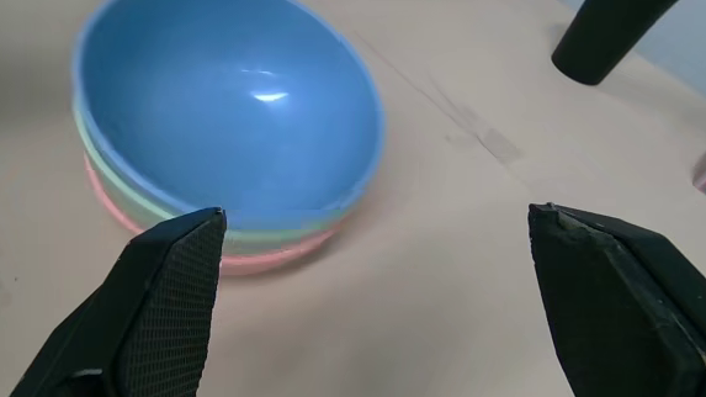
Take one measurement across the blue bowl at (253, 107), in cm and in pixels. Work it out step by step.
Real size ≈ 15.1 cm
Endpoints: (75, 57), (380, 144)
Apparent size = √((380 − 75)² + (144 − 57)²) = 317 px
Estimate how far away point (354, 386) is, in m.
0.229
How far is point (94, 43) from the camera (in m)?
0.229
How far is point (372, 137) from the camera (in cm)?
26.4
